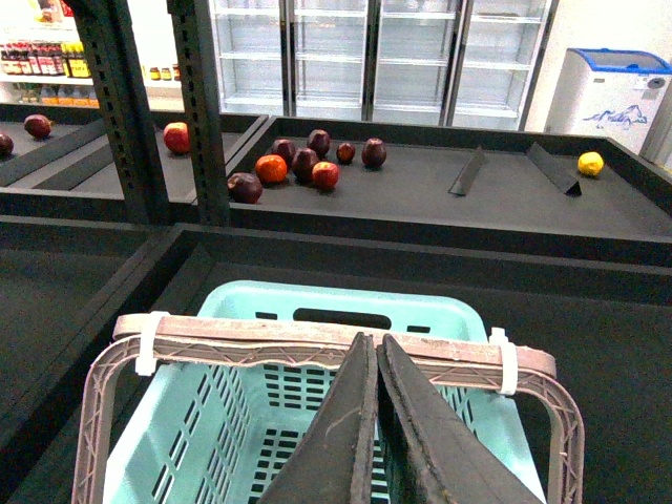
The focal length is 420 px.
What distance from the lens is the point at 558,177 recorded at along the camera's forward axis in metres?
1.241

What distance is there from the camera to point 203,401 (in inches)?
15.67

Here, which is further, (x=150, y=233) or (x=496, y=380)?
(x=150, y=233)

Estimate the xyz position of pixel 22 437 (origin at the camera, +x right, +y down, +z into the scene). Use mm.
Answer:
(-348, 200, 461)

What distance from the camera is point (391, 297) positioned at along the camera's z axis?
457mm

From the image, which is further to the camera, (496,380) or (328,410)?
(496,380)

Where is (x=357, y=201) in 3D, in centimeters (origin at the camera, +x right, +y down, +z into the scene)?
(5.8, -14.9, 112.0)

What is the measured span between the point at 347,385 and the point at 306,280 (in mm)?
725

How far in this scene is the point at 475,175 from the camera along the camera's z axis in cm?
128.0

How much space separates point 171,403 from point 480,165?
124.2cm

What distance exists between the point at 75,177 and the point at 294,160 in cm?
63.9

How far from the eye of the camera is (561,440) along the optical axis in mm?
232

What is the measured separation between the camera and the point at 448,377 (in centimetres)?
23.7

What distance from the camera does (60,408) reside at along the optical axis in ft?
1.686

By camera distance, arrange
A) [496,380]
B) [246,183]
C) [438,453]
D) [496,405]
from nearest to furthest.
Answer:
[438,453] < [496,380] < [496,405] < [246,183]

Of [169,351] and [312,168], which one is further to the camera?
[312,168]

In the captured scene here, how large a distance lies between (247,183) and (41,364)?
0.611 metres

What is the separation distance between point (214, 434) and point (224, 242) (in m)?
0.461

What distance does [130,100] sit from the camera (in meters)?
0.743

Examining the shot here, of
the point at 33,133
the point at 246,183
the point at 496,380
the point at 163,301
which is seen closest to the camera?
the point at 496,380

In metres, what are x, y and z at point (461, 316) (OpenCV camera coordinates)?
(0.131, 0.062, 0.437)

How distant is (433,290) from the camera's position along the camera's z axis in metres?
0.787

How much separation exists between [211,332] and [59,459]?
0.377 metres
